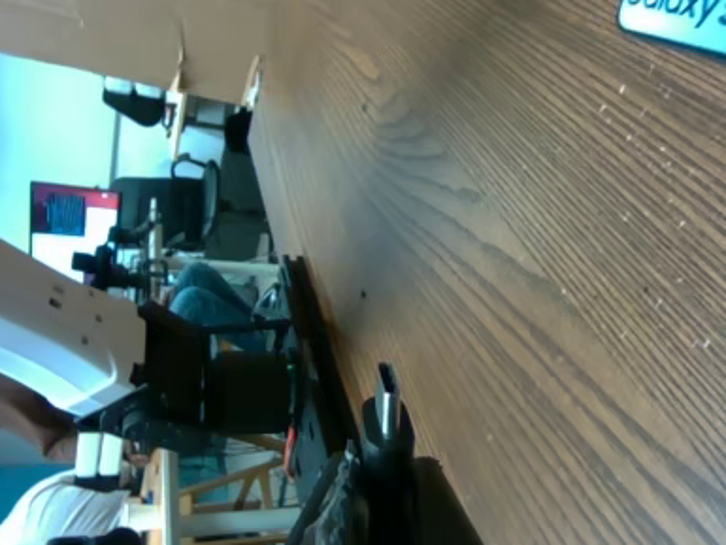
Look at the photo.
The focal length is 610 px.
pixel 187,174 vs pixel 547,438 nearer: pixel 547,438
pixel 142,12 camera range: 83.1 centimetres
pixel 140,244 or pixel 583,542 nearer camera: pixel 583,542
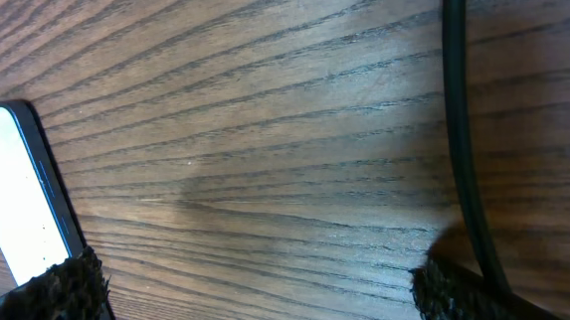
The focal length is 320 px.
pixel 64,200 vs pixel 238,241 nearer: pixel 238,241
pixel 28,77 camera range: 14.0 centimetres
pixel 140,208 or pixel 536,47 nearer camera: pixel 536,47
